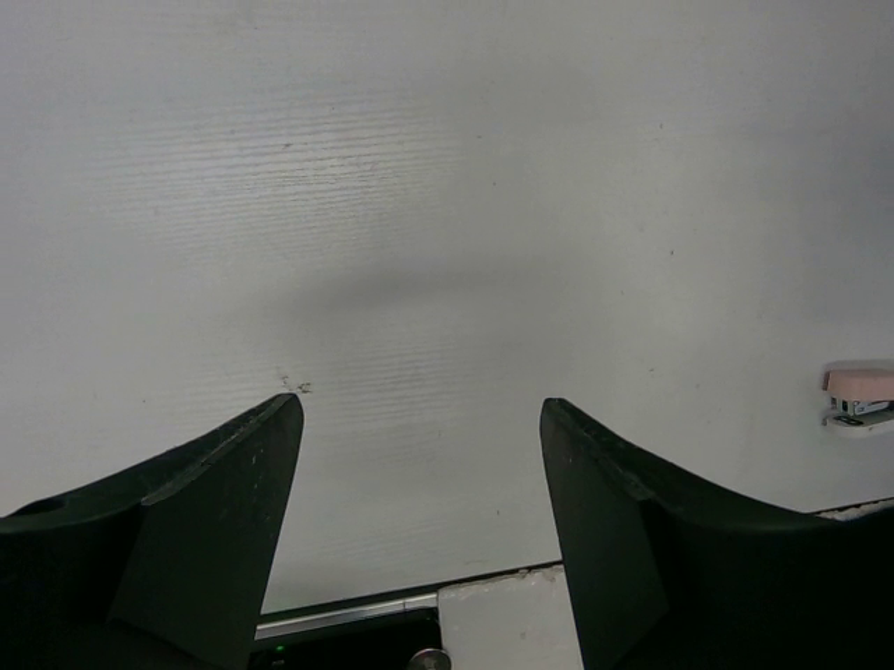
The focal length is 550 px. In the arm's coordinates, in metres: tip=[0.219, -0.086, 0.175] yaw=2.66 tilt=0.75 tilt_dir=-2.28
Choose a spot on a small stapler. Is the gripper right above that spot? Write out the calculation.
Small stapler: at (861, 394)
Going straight down, the gripper lands at: (373, 330)
Gap right in the image ≈ 0.308 m
Gap up in the image ≈ -0.045 m
Image right, in the arm's axes = (cos(yaw), sin(yaw)) = (cos(2.66), sin(2.66)) = (-0.886, 0.463)
Image up, in the arm's axes = (-sin(yaw), cos(yaw)) = (-0.463, -0.886)
Move = gap right × image right + gap up × image up = 0.308 × (-0.886, 0.463) + (-0.045) × (-0.463, -0.886) = (-0.252, 0.182) m
Goal = tip + move = (0.219, -0.086) + (-0.252, 0.182) = (-0.033, 0.096) m
Distance to move = √((-0.252)² + 0.182²) = 0.311 m
Lined up (within 0.02 m)? 0.311 ≥ 0.02, so no
